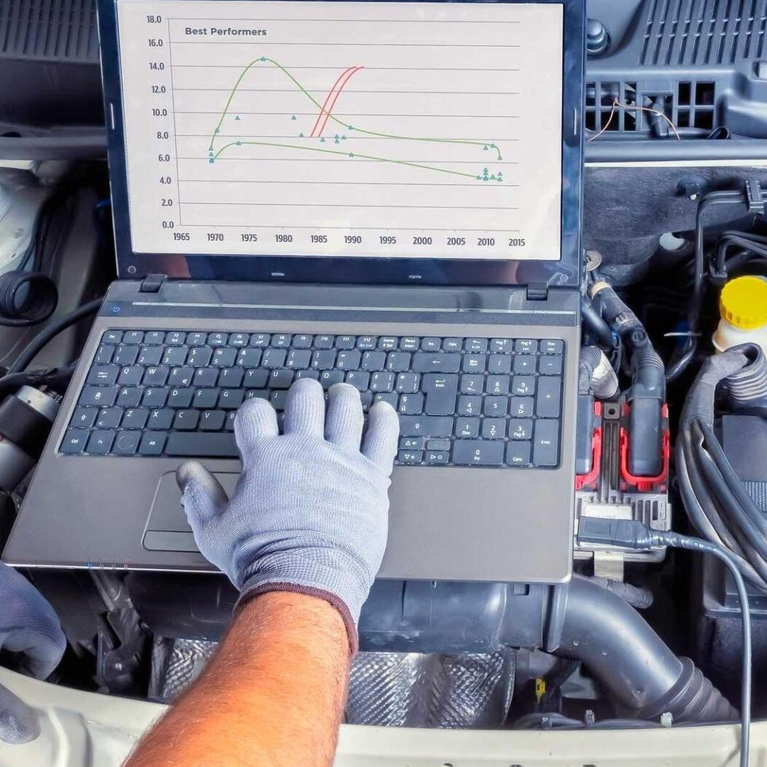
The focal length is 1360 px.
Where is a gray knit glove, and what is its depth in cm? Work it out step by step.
Location: (301, 498)
Opposite edges: (241, 601), (353, 388)
Size in pixels = sqrt((353 - 241)^2 + (601 - 388)^2) = 241 px
Real size ≈ 16.2 cm
Depth = focal length * real size / size in pixels = 1360 * 16.2 / 241 = 91.4 cm
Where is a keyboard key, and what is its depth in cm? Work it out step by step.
Location: (202, 444)
Opposite edges: (168, 444), (238, 446)
Size in pixels = sqrt((238 - 168)^2 + (446 - 444)^2) = 70 px
Real size ≈ 5.1 cm
Depth = focal length * real size / size in pixels = 1360 * 5.1 / 70 = 99.1 cm
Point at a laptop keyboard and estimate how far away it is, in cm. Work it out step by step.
Location: (387, 369)
Opposite edges: (82, 390), (560, 394)
Size in pixels = sqrt((560 - 82)^2 + (394 - 390)^2) = 478 px
Real size ≈ 35.8 cm
Depth = focal length * real size / size in pixels = 1360 * 35.8 / 478 = 101.9 cm
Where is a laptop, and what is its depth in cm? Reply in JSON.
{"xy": [333, 258], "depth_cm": 106.0}
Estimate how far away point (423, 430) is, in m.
0.99
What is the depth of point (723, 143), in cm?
110.5
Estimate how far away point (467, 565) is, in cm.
92.6
